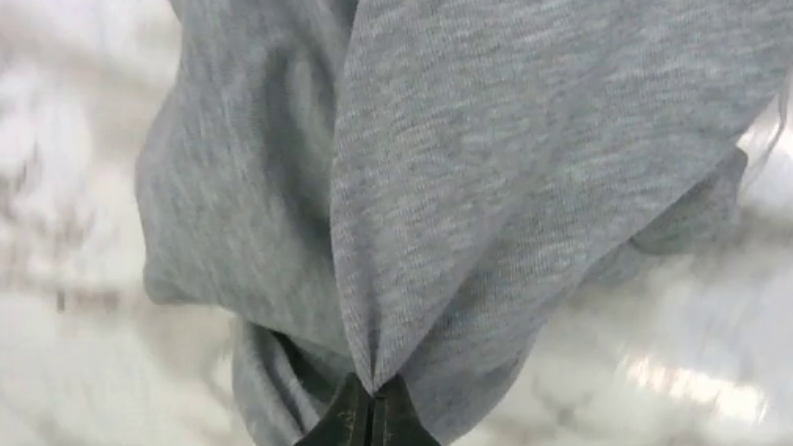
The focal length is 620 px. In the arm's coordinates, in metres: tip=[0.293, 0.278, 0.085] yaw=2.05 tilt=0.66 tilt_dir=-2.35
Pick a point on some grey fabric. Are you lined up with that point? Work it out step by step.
Grey fabric: at (423, 127)
Going straight down, the gripper lands at: (431, 314)
Error right in the image ≈ 0.011 m
Error up in the image ≈ 0.060 m
Image right, in the arm's axes = (cos(yaw), sin(yaw)) = (cos(2.05), sin(2.05)) = (-0.461, 0.887)
Image up, in the arm's axes = (-sin(yaw), cos(yaw)) = (-0.887, -0.461)
Move = error right × image right + error up × image up = 0.011 × (-0.461, 0.887) + 0.060 × (-0.887, -0.461) = (-0.058, -0.018) m
Goal = tip + move = (0.293, 0.278) + (-0.058, -0.018) = (0.235, 0.260) m
Length of the move = √((-0.058)² + (-0.018)²) = 0.061 m
Lined up (within 0.02 m)? 0.061 ≥ 0.02, so no
